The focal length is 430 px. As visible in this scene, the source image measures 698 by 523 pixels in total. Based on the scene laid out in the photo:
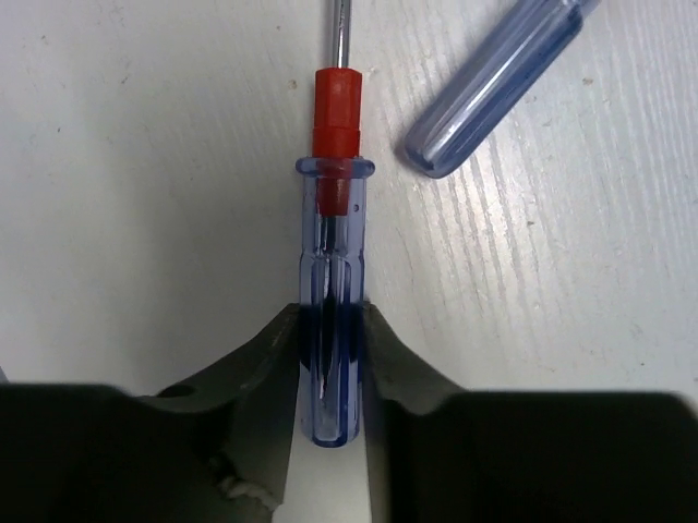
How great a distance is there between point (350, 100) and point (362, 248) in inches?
1.80

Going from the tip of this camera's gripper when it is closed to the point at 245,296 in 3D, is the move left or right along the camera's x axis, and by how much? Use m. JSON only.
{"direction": "left", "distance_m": 0.030}

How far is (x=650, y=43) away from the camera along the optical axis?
5.04 inches

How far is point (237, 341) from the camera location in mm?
153

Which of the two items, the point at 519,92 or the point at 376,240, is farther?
the point at 376,240

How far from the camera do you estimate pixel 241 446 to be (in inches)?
2.91

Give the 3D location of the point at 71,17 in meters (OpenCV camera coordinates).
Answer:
(-0.085, -0.077, 0.130)

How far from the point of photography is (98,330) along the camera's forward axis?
0.503 feet

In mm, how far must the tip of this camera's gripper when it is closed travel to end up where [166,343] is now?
61

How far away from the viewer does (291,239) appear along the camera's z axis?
144 mm

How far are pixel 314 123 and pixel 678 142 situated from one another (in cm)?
11.6

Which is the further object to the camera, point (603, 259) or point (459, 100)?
point (603, 259)

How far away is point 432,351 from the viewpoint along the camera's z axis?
15.2cm

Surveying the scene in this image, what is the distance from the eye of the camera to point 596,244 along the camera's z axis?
14.2 cm

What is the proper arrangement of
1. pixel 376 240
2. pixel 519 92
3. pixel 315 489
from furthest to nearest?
pixel 315 489, pixel 376 240, pixel 519 92

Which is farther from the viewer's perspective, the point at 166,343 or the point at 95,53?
the point at 166,343

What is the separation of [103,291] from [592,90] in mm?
176

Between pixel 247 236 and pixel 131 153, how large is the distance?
4.6 centimetres

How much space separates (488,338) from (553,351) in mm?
24

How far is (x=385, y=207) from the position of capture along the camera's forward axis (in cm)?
14.1

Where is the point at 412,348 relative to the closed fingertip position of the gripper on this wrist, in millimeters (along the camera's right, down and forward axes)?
(29, 12, 3)

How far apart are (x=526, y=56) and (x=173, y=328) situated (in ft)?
0.467

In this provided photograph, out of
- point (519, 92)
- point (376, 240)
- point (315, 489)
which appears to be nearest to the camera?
point (519, 92)

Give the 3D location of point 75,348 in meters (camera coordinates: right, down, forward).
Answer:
(-0.100, 0.029, 0.155)

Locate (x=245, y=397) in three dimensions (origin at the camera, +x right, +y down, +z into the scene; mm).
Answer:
(-18, 23, 75)

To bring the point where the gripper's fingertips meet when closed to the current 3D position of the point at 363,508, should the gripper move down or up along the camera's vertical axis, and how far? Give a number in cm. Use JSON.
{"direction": "down", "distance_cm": 7.9}

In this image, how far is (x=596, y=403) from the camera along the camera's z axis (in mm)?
34
